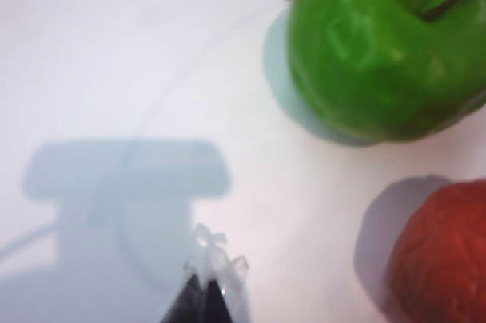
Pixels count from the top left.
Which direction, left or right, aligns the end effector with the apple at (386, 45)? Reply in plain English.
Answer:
That's right.
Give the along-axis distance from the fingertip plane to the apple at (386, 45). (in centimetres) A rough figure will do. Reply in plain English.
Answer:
Roughly 4 centimetres ahead of the tips.
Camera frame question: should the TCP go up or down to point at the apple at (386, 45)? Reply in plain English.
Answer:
Nudge it up.
